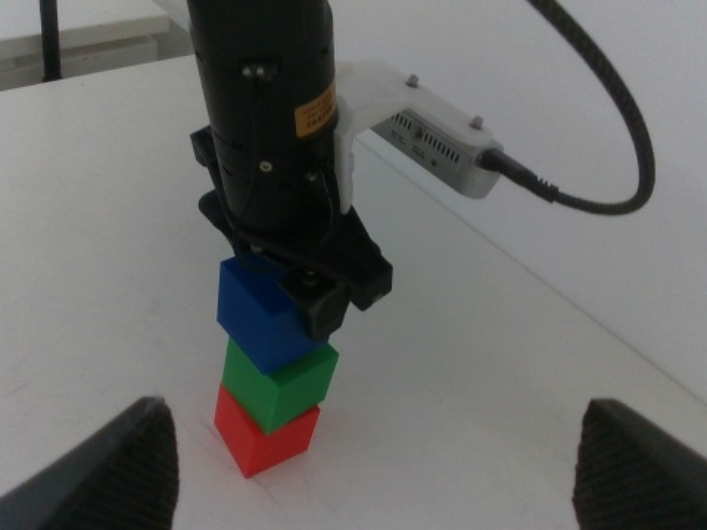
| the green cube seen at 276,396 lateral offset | 5.0 cm left |
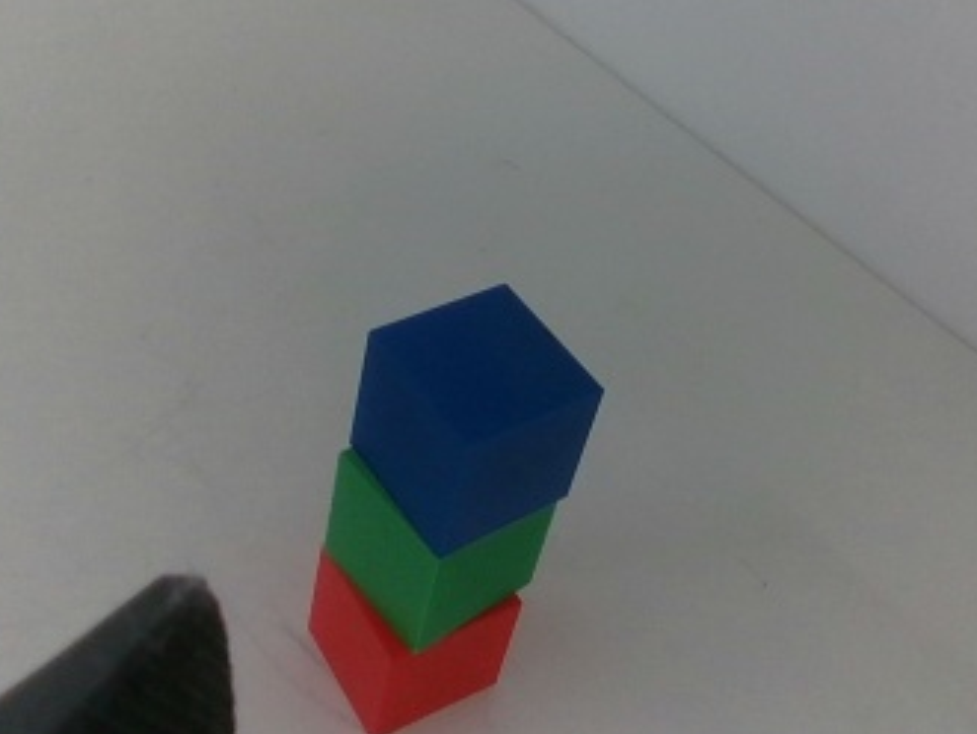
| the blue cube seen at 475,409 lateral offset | 3.4 cm left |
